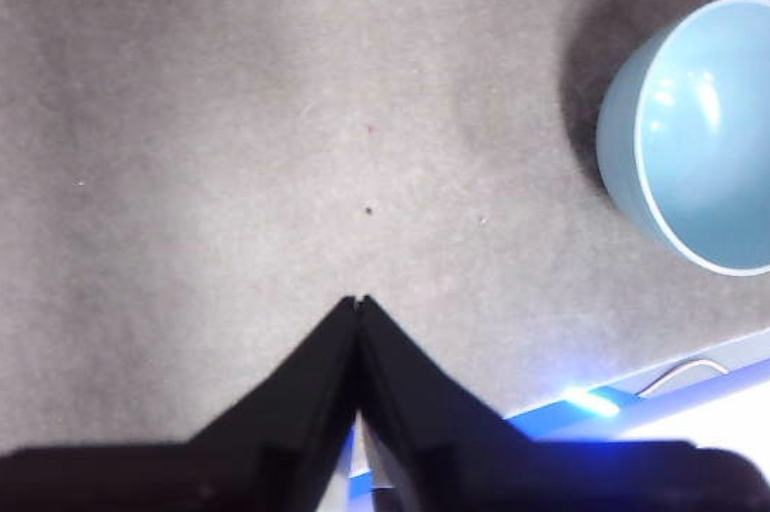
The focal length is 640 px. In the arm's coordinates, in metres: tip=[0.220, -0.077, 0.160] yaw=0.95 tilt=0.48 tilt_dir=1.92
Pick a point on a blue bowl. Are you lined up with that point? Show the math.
Blue bowl: pixel (698, 135)
Going straight down, the gripper lands at: (254, 268)
Error right in the image: about 0.228 m
Error up in the image: about 0.061 m
Image right, in the arm's axes = (cos(yaw), sin(yaw)) = (cos(0.95), sin(0.95)) = (0.582, 0.813)
Image up, in the arm's axes = (-sin(yaw), cos(yaw)) = (-0.813, 0.582)
Move = error right * image right + error up * image up = 0.228 * (0.582, 0.813) + 0.061 * (-0.813, 0.582) = (0.083, 0.221) m
Goal = tip + move = (0.220, -0.077) + (0.083, 0.221) = (0.303, 0.144) m
Distance to move = sqrt(0.083^2 + 0.221^2) = 0.236 m
Lined up (within 0.02 m)? 0.236 >= 0.02, so no
